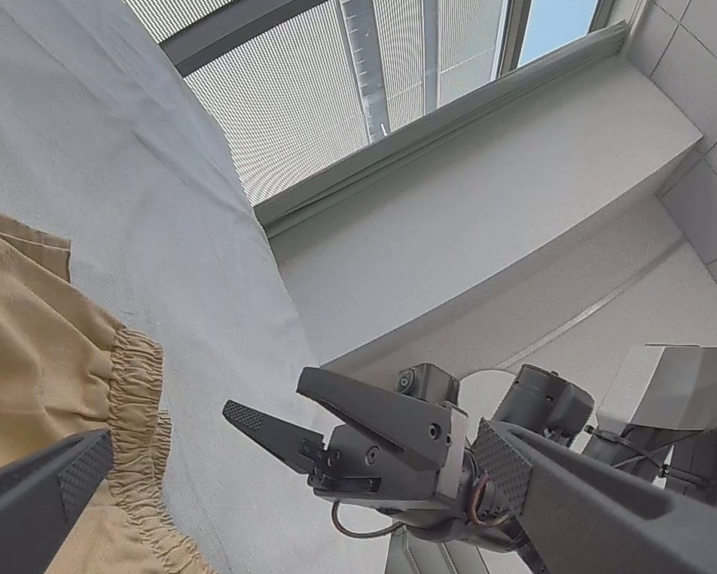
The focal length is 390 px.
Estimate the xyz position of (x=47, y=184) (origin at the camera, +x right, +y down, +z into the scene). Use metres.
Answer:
(-0.246, -0.078, 0.242)

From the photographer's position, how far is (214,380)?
1.294 ft

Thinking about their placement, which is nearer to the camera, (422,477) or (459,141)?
(422,477)

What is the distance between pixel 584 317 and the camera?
2.530m

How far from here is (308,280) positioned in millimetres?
2043

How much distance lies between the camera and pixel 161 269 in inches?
15.34

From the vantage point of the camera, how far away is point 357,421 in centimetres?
16.1

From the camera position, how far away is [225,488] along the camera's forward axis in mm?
315

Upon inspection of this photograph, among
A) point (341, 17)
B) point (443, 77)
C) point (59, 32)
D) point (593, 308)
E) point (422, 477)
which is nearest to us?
point (422, 477)

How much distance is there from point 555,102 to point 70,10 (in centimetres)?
245.3

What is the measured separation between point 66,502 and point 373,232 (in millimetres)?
2023

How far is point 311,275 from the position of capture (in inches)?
80.52

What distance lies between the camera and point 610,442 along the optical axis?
0.872 feet

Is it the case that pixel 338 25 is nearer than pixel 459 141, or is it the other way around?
pixel 338 25

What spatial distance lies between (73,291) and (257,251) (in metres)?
0.792

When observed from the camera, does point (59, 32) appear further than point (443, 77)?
No

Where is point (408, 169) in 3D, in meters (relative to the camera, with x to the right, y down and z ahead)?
(0.285, -0.633, 2.088)

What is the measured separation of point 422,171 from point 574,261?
133.2 centimetres

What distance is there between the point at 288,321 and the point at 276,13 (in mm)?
1007

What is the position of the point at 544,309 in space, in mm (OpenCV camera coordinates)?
(1246, 164, 2548)

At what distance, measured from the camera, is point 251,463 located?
0.385m

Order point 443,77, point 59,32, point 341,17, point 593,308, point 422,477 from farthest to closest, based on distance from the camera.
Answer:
point 593,308 → point 443,77 → point 341,17 → point 59,32 → point 422,477

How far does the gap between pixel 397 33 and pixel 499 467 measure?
1779 millimetres
